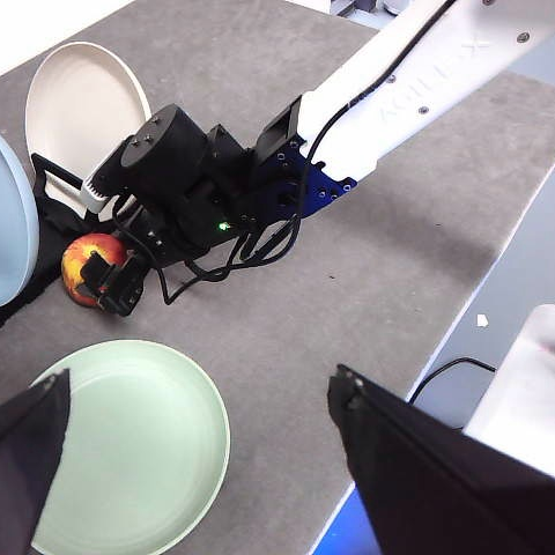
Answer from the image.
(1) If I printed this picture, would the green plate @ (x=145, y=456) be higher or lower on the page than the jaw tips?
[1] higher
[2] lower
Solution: 2
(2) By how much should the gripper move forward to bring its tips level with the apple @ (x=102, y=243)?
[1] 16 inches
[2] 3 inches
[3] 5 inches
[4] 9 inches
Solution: 1
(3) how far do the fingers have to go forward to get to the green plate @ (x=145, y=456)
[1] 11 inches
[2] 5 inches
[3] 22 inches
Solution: 1
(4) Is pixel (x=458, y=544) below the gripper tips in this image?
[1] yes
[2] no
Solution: 1
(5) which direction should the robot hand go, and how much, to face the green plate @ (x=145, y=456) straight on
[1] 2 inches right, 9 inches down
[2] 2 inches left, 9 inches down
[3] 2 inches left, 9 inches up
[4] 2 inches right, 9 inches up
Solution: 2
